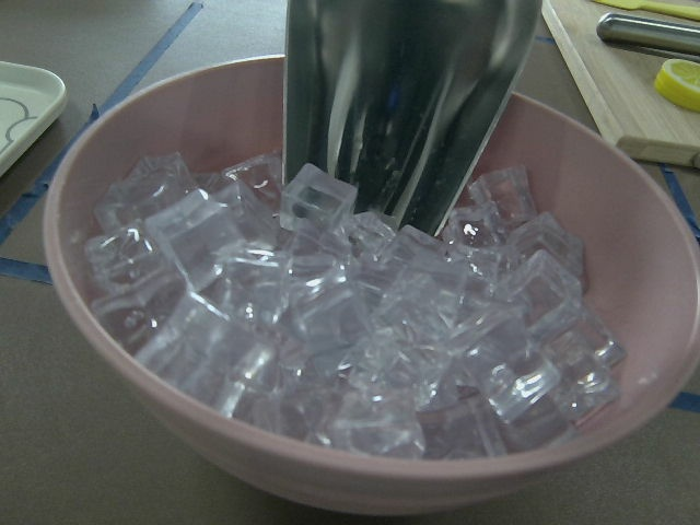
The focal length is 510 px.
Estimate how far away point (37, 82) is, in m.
0.328
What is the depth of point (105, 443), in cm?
19.3
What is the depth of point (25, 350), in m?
0.213
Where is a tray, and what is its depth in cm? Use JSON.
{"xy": [33, 93], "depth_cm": 32.8}
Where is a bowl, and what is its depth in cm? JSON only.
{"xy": [217, 115], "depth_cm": 21.3}
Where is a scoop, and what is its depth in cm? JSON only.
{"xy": [353, 86], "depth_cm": 22.3}
